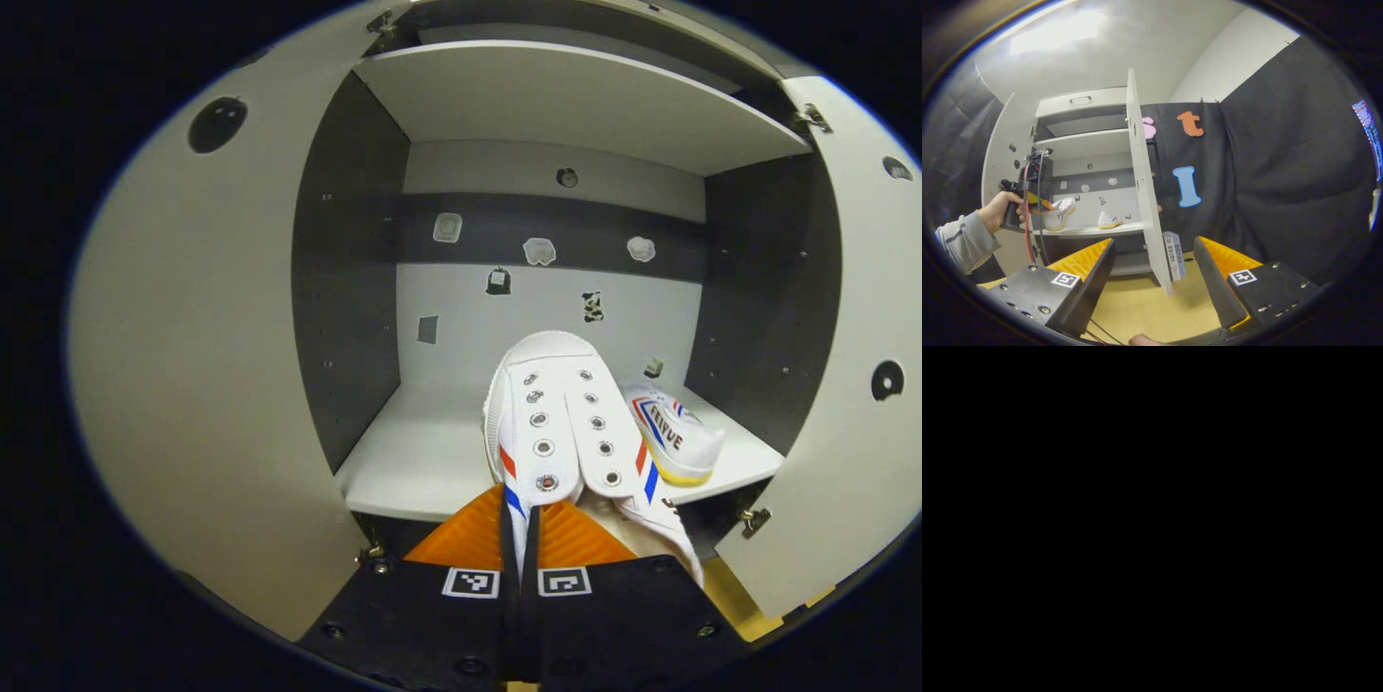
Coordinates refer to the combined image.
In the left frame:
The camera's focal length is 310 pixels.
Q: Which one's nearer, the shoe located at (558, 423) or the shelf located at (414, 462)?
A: Should be the shoe.
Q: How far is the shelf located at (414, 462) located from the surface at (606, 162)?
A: Looks like 0.523 meters.
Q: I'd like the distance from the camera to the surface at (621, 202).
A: I'd estimate 0.371 meters.
